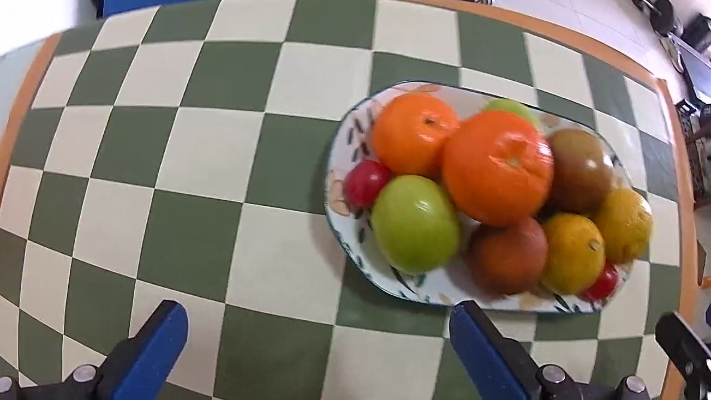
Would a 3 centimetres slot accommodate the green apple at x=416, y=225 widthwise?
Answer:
No.
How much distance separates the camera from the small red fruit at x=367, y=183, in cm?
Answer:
Looks like 20.6 centimetres.
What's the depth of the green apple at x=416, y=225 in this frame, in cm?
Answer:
Around 17.3 centimetres.
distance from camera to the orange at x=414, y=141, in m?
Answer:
Roughly 0.190 metres from the viewpoint.
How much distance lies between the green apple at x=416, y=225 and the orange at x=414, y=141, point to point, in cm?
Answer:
~5.2 centimetres
